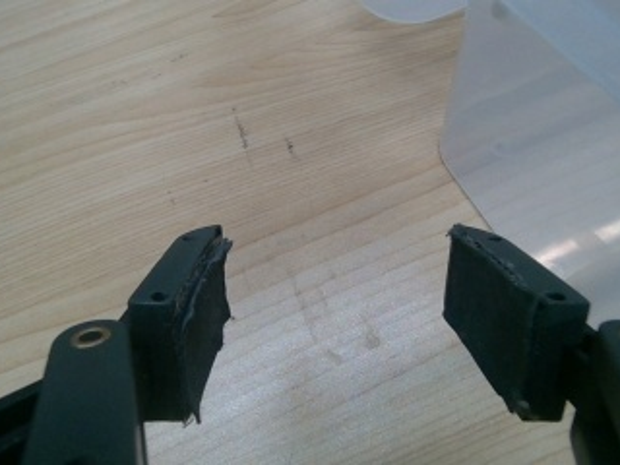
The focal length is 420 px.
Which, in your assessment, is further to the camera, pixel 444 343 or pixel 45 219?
pixel 45 219

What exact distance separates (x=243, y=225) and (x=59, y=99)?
0.149 metres

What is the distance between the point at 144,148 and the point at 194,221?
0.186 feet

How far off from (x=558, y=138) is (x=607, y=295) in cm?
5.5

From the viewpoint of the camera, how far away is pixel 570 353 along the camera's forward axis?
0.072m

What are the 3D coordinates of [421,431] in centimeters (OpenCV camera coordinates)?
(3.9, 6.9, 14.8)

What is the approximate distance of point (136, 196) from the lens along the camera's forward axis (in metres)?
0.205

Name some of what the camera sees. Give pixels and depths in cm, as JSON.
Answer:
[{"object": "bin wall", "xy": [580, 124], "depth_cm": 11.4}]

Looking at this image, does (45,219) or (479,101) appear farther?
(45,219)

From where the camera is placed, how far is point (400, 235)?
0.597ft

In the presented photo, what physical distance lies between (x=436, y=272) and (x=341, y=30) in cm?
15.4

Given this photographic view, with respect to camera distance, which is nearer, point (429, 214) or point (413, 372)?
point (413, 372)

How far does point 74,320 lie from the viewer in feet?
0.586

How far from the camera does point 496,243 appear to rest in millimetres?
92

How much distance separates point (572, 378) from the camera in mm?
72

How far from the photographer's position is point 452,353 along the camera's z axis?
0.521 ft

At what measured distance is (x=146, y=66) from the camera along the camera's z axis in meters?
0.246

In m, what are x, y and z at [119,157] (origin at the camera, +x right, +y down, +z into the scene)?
(-0.101, -0.040, 0.217)
